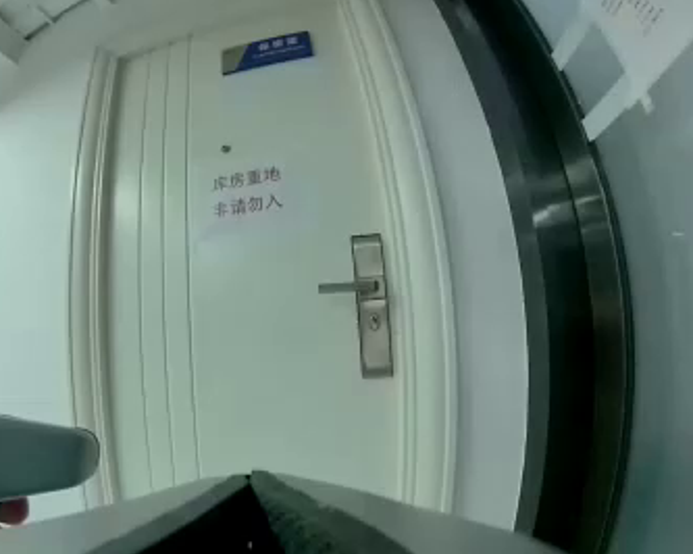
Input: How far is the surface at (111,417) located from the white door at (209,357)?
Output: Around 39.3 centimeters
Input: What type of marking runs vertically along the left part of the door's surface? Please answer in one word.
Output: Lines
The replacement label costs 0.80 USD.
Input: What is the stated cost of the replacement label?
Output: 0.80 USD
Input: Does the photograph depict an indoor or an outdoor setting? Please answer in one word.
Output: Indoor
Input: What's the camera's distance to the white door at (209,357)?
Output: Around 73.9 centimeters
Input: What depth would a depth sensor at the camera report for the surface at (111,417)?
Output: Around 69.4 centimeters
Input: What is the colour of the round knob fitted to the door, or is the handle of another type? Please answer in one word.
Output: Lever
